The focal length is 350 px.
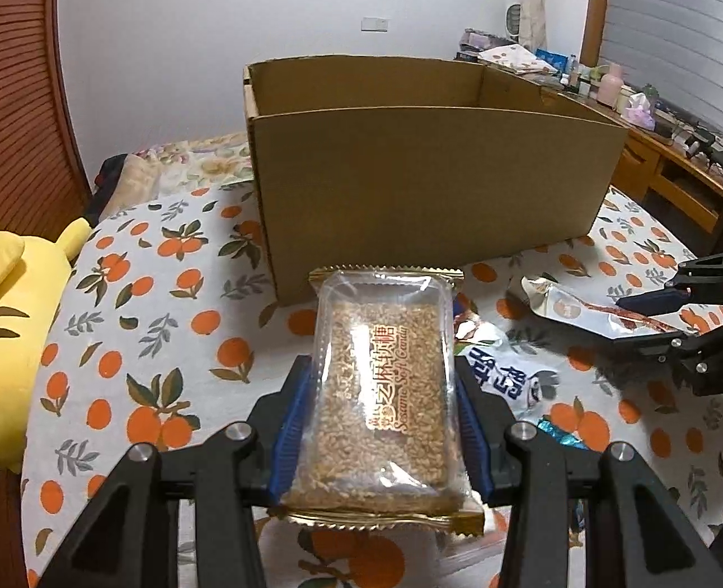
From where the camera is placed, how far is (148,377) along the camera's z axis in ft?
0.575

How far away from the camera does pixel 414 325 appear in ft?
0.398

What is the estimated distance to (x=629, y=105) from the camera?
38.70 inches

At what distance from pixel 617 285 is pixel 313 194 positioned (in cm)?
26.5

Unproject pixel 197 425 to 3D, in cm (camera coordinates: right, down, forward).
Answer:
(-8.7, 7.0, 15.8)

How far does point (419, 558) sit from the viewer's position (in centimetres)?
11.6

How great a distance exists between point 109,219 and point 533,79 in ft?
6.222

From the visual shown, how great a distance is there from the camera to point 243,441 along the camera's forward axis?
0.074 meters

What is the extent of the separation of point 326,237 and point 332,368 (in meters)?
0.099

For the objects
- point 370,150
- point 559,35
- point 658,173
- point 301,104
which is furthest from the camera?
point 559,35

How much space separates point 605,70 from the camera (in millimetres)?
1180

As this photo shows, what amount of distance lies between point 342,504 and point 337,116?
0.492ft

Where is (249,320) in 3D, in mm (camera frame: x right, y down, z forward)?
(-71, 17, 211)

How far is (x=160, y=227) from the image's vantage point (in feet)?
0.936

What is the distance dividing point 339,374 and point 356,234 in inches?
4.21

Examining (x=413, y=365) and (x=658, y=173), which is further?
(x=658, y=173)

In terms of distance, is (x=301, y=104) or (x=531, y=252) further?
(x=301, y=104)

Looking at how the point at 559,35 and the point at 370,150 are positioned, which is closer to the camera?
the point at 370,150

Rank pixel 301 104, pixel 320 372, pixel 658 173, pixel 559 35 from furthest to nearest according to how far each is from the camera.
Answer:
pixel 559 35
pixel 658 173
pixel 301 104
pixel 320 372

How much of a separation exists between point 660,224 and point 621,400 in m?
0.325

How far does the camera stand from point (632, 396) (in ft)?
0.547

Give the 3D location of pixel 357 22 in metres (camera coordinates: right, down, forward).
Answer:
(-0.053, -1.578, 1.549)

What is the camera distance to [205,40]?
1.348 meters
